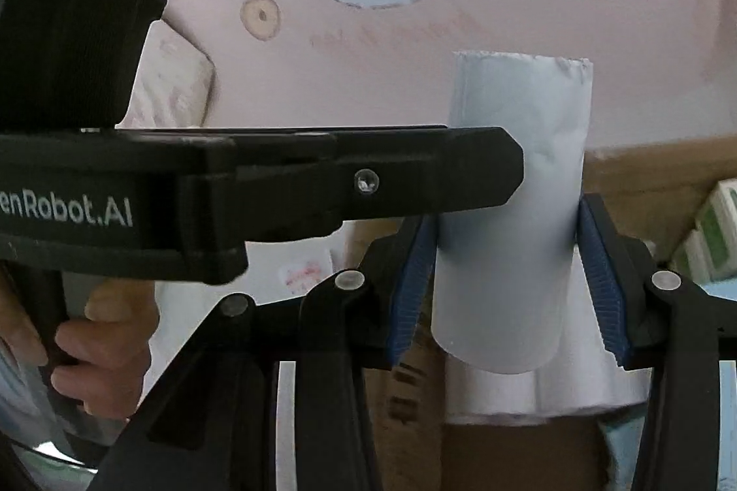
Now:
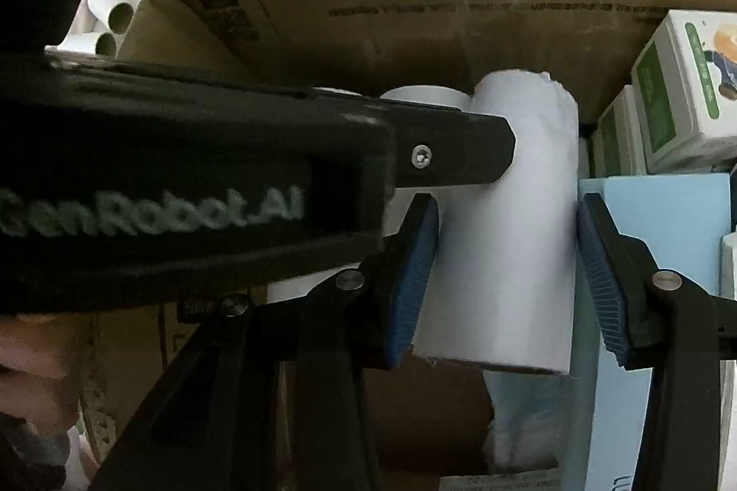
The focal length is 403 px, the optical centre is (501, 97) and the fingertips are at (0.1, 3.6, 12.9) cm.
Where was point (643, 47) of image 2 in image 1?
[702, 206]
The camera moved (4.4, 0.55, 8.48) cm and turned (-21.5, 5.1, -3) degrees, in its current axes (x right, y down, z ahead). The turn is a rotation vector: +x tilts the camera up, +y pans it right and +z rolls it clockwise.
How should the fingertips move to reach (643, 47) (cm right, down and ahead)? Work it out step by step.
In image 1: (702, 206)
Lens distortion: too large to triangulate
Estimated depth ≈ 15.2 cm
Right of the camera ≈ 5.6 cm
Down from the camera ≈ -2.0 cm
From the fingertips = (right, down, depth) - fingertips = (5.6, -2.0, 15.2) - (0.1, 3.6, 12.9) = (5.5, -5.6, 2.3) cm
Between the fingers? no
